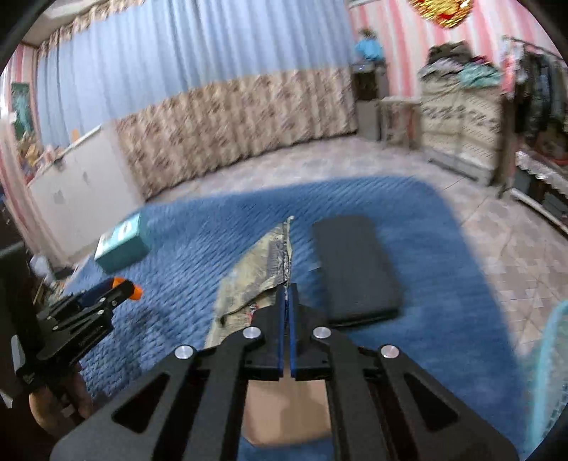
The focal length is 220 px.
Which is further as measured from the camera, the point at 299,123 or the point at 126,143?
the point at 299,123

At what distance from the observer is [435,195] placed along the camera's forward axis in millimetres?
299

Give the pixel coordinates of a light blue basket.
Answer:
(554, 372)

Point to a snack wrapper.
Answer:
(259, 273)

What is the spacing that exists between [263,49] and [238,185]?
1.603 metres

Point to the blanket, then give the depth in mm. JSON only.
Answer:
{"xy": [444, 255], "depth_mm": 203}

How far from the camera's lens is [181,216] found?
391 millimetres

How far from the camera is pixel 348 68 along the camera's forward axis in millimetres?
2140

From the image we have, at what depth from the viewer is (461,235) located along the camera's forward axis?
0.224 meters

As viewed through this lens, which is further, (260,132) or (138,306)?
(260,132)

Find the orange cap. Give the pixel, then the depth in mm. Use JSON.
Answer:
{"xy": [136, 292], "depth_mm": 195}

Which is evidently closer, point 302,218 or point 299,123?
point 302,218

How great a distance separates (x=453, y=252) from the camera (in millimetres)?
204

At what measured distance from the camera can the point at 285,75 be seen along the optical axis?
201.7cm

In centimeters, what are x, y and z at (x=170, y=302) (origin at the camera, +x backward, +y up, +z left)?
(-23.2, -8.5, 14.1)

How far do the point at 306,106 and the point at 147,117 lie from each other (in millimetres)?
1808

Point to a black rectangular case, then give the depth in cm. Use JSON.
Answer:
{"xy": [355, 270], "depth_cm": 20.8}

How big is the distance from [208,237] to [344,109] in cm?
280.9

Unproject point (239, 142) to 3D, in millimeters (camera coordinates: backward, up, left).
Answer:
(-2221, 995, 503)

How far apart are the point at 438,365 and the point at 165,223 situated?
460mm

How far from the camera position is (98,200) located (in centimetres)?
126.0

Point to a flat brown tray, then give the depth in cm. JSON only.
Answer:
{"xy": [284, 411], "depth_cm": 12.3}

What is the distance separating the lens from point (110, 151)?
3.843 feet
